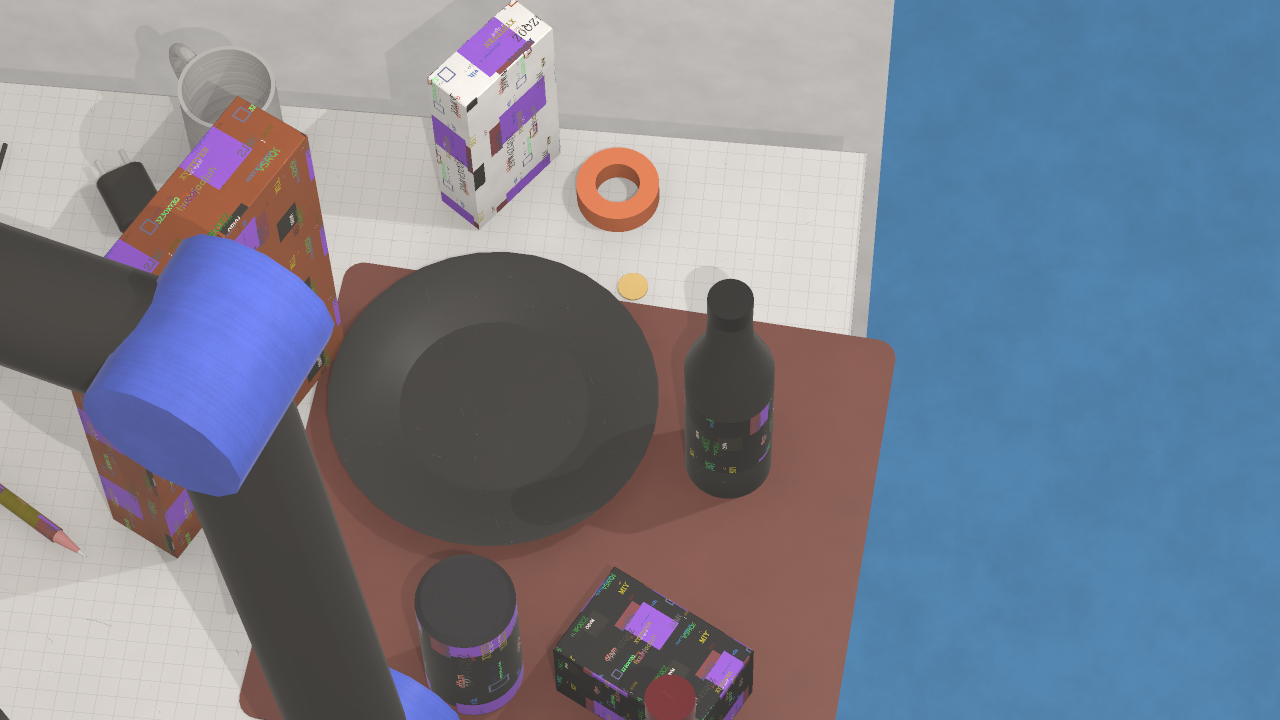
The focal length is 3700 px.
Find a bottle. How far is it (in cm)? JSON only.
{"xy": [729, 397], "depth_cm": 242.6}
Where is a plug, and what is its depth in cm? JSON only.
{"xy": [125, 190], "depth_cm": 265.5}
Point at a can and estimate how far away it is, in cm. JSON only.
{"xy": [470, 633], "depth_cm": 237.7}
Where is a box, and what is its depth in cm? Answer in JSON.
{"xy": [495, 113], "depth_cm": 255.4}
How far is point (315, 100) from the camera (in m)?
3.126
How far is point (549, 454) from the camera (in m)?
2.568
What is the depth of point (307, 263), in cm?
247.3
